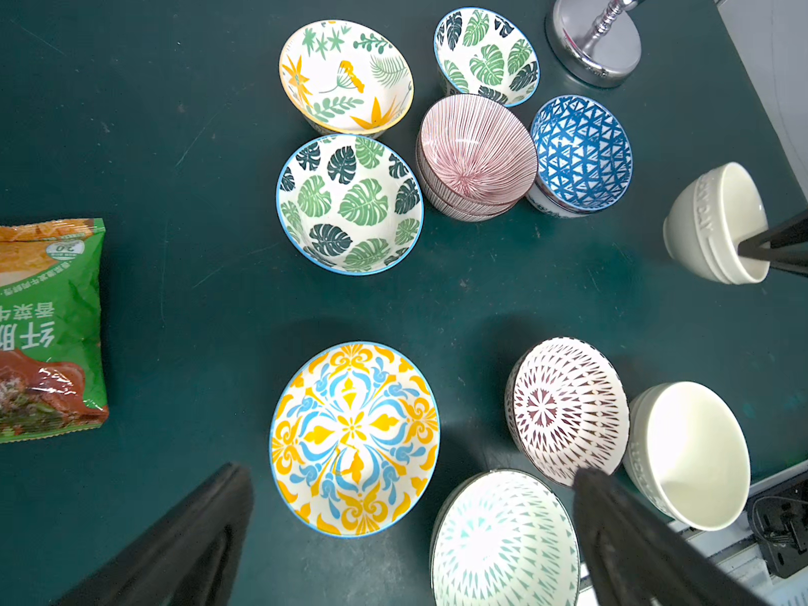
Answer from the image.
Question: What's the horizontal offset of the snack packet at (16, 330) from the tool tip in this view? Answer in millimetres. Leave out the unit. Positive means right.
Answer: -256

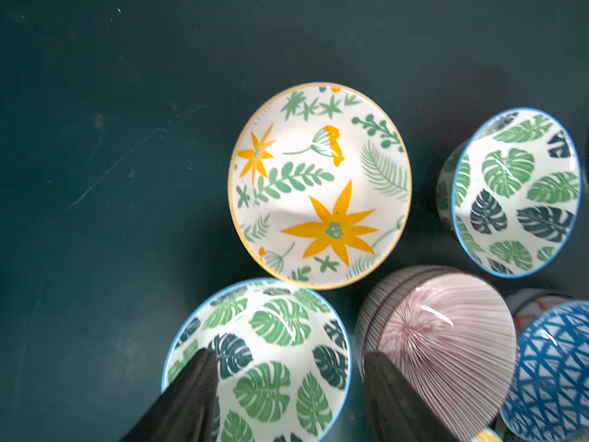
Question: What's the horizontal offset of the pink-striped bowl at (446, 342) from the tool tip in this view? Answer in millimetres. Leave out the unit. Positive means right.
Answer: 128

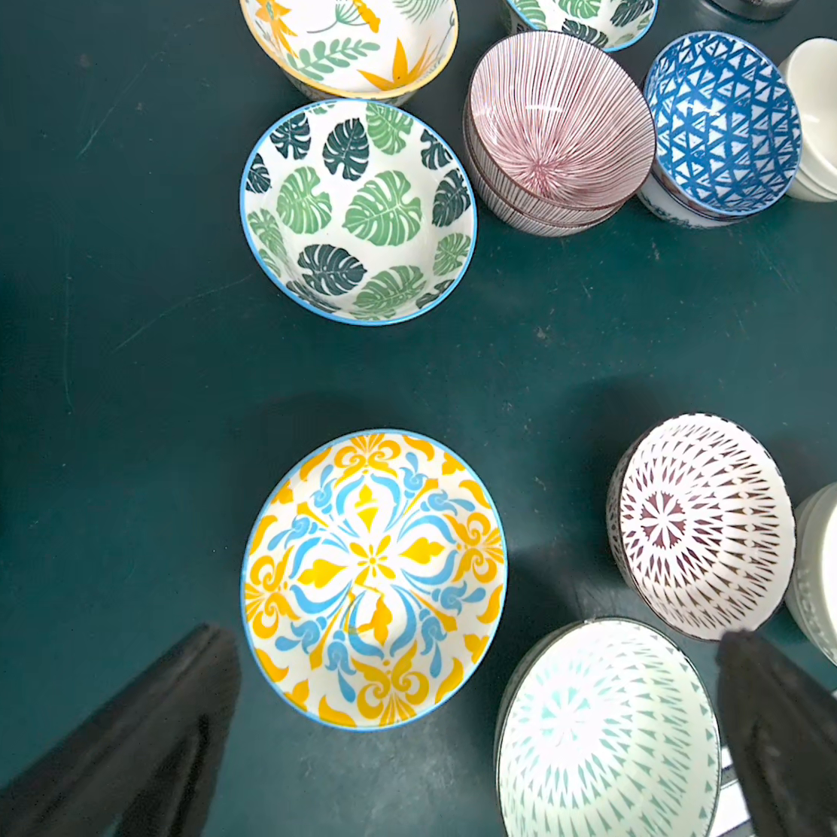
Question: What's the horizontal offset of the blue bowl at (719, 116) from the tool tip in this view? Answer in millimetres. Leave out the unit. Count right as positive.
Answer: 175

